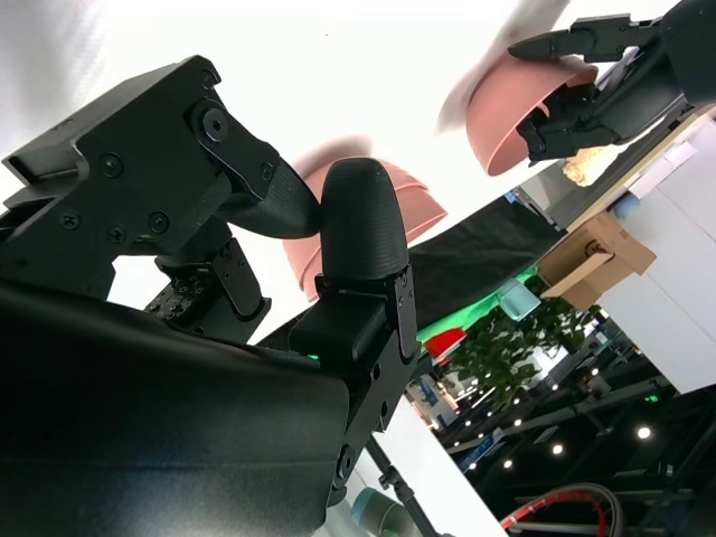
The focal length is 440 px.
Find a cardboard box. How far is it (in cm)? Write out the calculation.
Position in the image: (597, 254)
Edges: (550, 297), (630, 235)
Size in the image = √((630 - 550)² + (297 - 235)²) = 101 px
Actual size ≈ 43.1 cm
Depth = focal length · actual size / size in the image = 440 · 43.1 / 101 = 187.8 cm
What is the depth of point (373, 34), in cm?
24.6
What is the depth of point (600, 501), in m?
3.213
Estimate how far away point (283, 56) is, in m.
0.218
